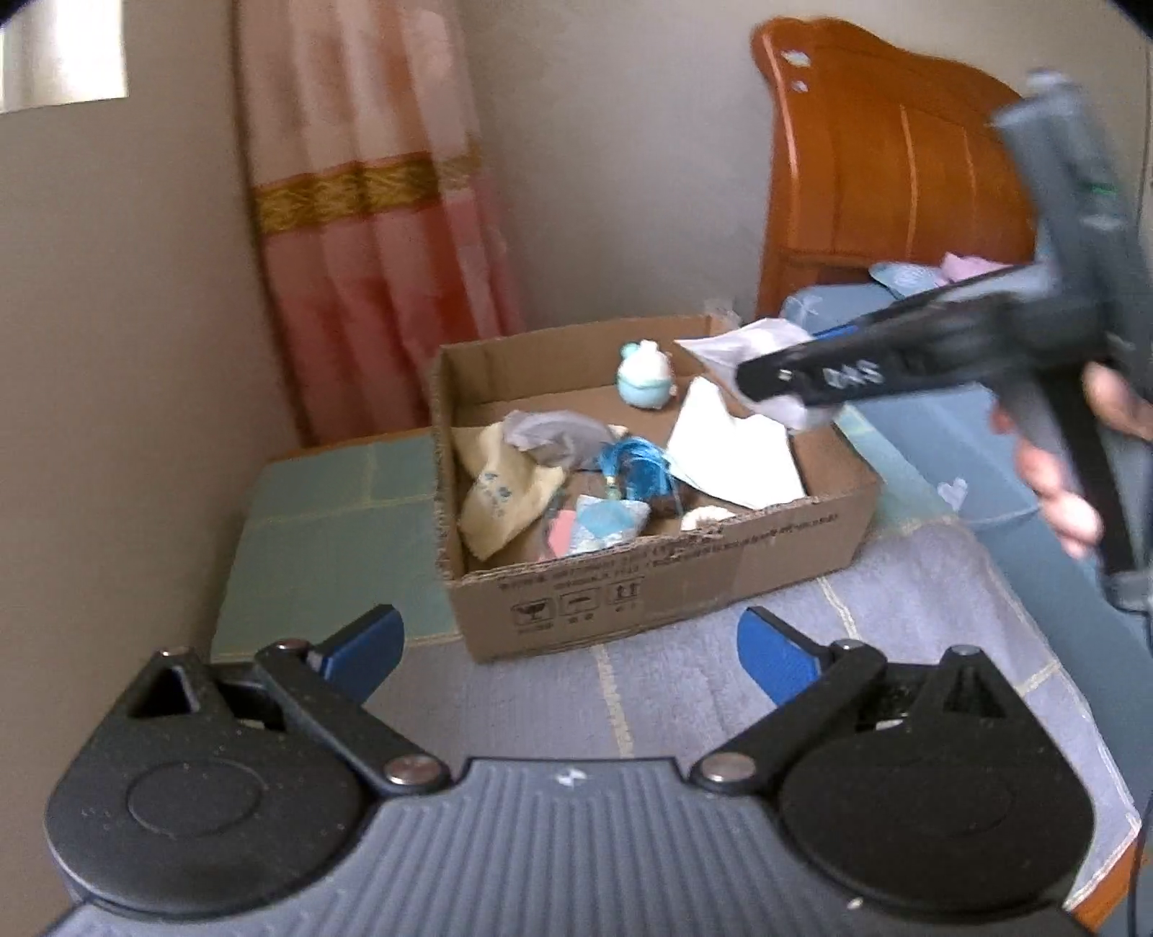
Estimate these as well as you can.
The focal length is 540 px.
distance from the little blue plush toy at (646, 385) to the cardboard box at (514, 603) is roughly 233 millimetres
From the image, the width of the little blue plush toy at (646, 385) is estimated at 45 millimetres.
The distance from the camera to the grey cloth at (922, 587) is 305 millimetres.
